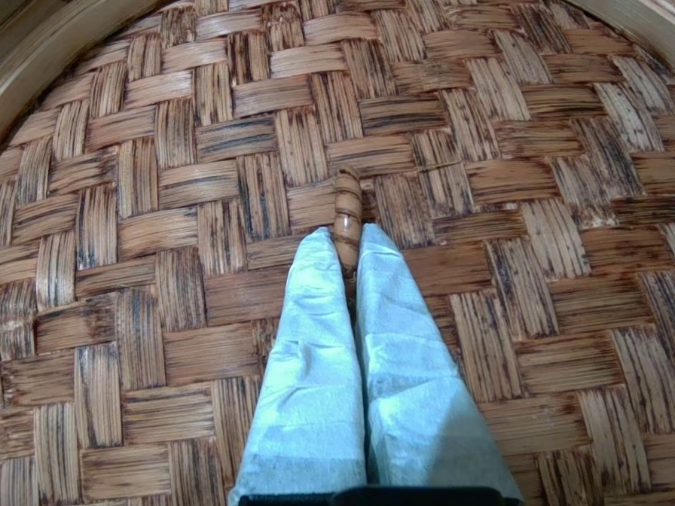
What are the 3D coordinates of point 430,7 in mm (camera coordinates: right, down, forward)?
(32, -84, 167)

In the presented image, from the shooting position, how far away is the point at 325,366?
0.094 m

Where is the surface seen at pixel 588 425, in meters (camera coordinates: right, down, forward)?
(0.060, 0.041, 0.119)

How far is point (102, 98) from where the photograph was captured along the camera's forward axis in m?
0.164

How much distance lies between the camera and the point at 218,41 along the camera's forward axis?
0.165 meters

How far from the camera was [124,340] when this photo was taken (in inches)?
5.21

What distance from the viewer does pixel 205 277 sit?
0.135m

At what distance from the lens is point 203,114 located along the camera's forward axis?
15.4 centimetres

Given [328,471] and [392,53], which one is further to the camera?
[392,53]

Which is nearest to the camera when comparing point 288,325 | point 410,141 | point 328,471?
point 328,471

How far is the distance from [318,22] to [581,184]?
99 mm

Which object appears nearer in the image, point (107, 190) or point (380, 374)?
point (380, 374)

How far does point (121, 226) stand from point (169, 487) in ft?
0.248

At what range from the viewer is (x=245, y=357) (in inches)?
5.04

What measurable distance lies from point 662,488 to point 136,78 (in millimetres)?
191

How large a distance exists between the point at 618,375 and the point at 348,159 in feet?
0.296

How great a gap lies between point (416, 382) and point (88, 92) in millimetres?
151

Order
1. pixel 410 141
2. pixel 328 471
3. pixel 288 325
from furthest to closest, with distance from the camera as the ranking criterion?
pixel 410 141 > pixel 288 325 > pixel 328 471

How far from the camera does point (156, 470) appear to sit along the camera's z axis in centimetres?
12.2

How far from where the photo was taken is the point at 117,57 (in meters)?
0.169

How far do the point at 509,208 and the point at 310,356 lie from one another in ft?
0.247

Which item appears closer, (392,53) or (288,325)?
(288,325)

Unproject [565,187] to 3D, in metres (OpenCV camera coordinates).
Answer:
(0.064, -0.018, 0.140)
